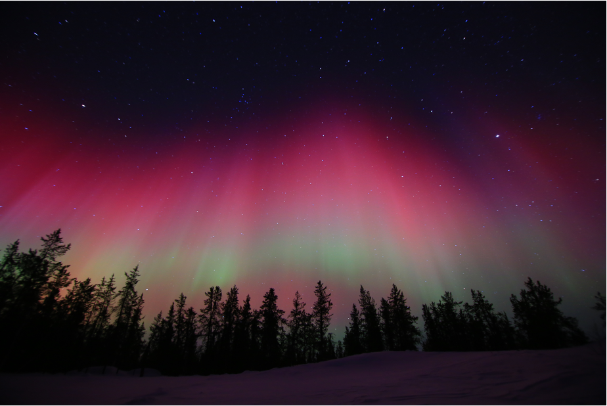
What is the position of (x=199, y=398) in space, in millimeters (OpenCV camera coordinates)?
(-4160, 7808, 8125)

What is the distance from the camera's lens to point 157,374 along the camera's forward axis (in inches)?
1225

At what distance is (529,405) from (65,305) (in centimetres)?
4481

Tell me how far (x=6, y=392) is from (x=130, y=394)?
511cm

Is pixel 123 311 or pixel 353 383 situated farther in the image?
pixel 123 311

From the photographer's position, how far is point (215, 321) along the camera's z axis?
111ft

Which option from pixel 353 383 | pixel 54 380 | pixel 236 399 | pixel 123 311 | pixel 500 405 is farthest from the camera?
pixel 123 311

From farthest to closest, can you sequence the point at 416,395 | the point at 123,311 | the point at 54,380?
the point at 123,311 → the point at 54,380 → the point at 416,395

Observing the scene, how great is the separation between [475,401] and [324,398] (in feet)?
15.4

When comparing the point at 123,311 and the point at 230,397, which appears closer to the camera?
the point at 230,397

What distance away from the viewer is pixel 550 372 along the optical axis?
218 inches

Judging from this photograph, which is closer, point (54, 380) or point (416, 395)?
point (416, 395)

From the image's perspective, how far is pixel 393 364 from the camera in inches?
604

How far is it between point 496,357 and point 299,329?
32.3m

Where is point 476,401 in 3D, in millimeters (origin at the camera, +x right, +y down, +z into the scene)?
(4293, 4912, 5043)

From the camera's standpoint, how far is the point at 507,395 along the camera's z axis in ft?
16.6

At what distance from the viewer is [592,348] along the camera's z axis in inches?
143

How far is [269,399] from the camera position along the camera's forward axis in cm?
778

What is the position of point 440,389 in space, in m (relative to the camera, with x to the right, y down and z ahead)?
(4.45, 6.05, 6.61)

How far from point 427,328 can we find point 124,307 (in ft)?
175

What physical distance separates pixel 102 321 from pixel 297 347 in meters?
29.8

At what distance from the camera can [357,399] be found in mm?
6543

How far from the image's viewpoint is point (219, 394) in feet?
29.4
